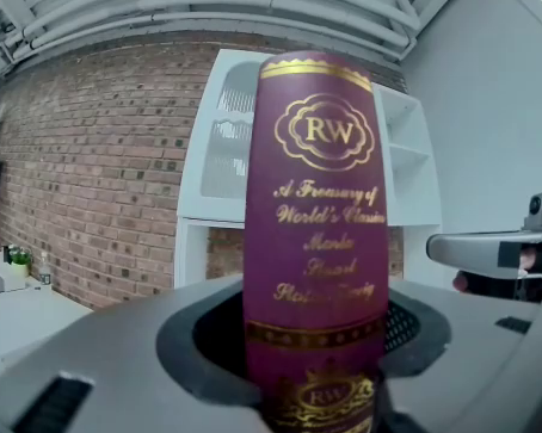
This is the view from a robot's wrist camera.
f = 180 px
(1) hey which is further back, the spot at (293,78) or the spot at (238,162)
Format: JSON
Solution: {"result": "spot at (238,162)"}
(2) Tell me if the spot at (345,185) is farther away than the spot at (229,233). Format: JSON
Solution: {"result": false}
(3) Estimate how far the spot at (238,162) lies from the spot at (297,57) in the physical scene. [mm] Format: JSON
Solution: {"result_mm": 493}
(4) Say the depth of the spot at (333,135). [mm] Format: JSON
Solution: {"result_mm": 60}
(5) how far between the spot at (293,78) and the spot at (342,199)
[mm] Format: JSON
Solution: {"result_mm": 55}
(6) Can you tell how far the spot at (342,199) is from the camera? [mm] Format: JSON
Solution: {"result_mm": 59}
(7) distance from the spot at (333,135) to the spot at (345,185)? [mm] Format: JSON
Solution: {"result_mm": 20}
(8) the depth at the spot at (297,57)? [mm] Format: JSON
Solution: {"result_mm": 61}
